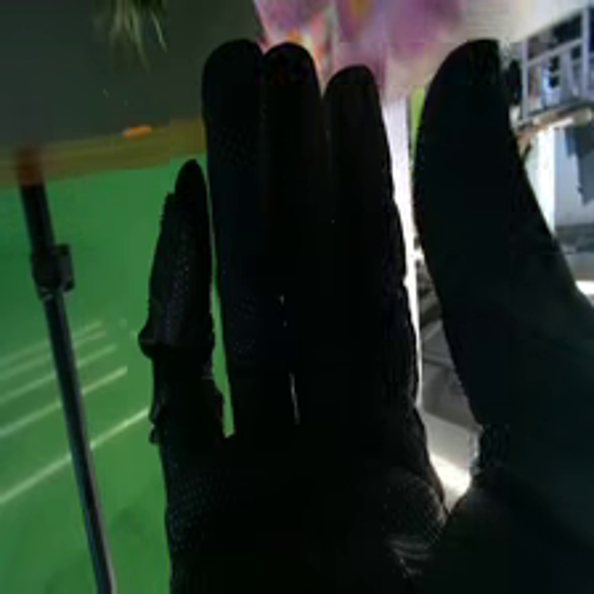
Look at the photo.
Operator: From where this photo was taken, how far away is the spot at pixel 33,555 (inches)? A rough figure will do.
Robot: 37 in.
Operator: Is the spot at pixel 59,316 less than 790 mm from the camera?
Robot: Yes.
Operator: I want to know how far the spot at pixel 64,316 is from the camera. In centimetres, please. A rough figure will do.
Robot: 36 cm.
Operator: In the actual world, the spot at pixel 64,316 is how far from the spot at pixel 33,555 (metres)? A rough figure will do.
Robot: 0.94 m.
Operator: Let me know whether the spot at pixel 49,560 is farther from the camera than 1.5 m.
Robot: No.
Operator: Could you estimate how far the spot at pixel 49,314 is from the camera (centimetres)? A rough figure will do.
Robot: 35 cm.
